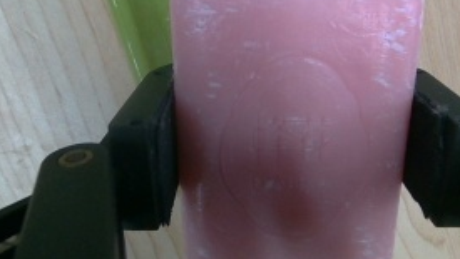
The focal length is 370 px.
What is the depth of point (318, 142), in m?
0.073
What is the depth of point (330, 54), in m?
0.070
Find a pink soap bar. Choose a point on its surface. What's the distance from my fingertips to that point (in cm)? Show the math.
Where the fingertips would meet: pixel (292, 99), depth ~ 11.2 cm
Pink soap bar: pixel (296, 32), depth ~ 6.9 cm
Forward = object depth - fingertip depth = 6.9 - 11.2 = -4.3 cm
Right of the fingertips ~ -0.3 cm
Down from the fingertips ~ -1.5 cm
Distance = sqrt(forward**2 + right**2 + down**2) = sqrt((-4.3)**2 + (-0.3)**2 + (-1.5)**2) = 4.6 cm
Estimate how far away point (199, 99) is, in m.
0.074
